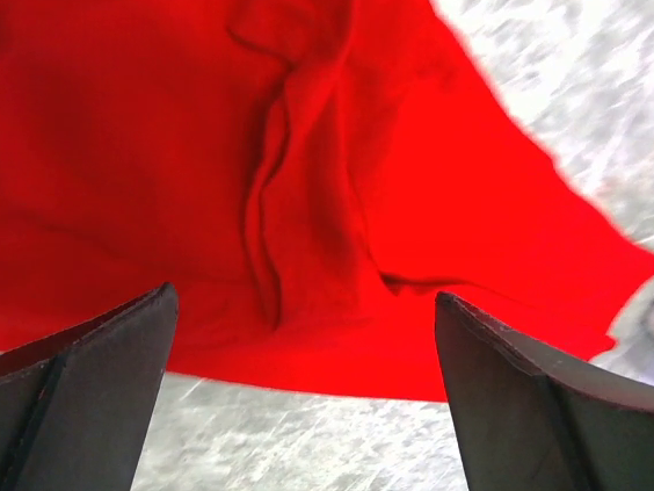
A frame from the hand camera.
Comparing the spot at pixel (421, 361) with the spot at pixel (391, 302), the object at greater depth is the spot at pixel (421, 361).
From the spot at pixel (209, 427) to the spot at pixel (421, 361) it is 6.0 inches.
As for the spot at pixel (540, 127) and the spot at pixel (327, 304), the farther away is the spot at pixel (540, 127).
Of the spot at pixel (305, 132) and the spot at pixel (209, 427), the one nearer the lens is the spot at pixel (305, 132).
